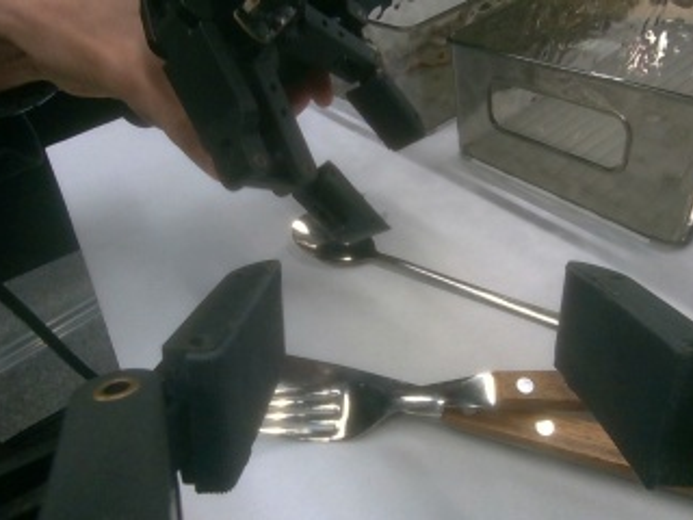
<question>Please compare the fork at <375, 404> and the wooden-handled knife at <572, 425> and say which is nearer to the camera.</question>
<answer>The wooden-handled knife.</answer>
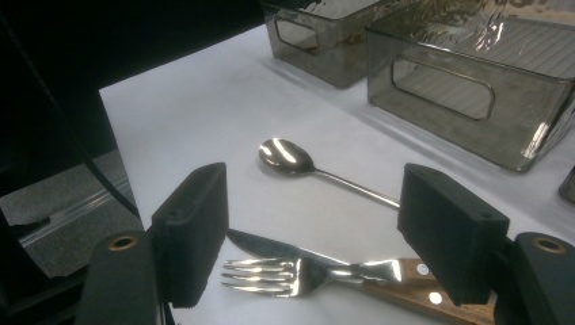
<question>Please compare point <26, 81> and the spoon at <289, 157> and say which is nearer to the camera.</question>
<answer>The spoon at <289, 157>.</answer>
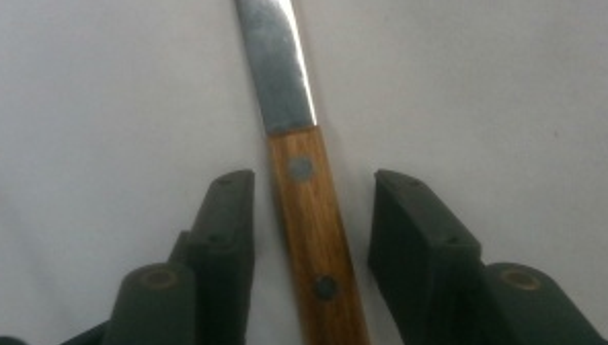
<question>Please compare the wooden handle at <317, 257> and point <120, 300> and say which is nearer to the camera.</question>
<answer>Point <120, 300>.</answer>
